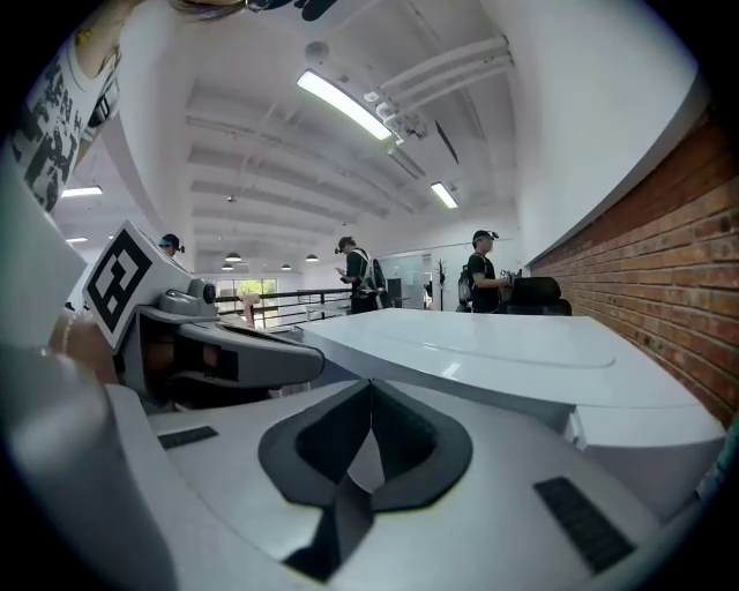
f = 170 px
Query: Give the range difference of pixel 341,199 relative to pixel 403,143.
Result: 7.9 feet
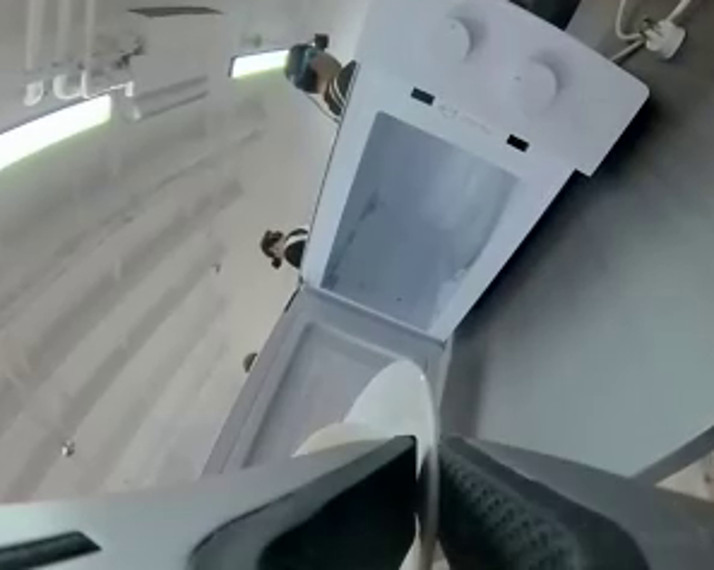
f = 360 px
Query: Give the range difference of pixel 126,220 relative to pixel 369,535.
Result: 11.2 feet
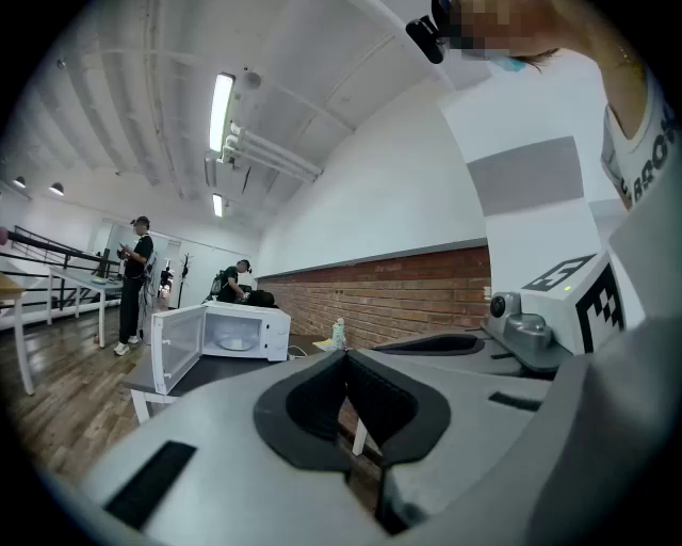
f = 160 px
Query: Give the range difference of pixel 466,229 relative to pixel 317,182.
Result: -4.9 feet
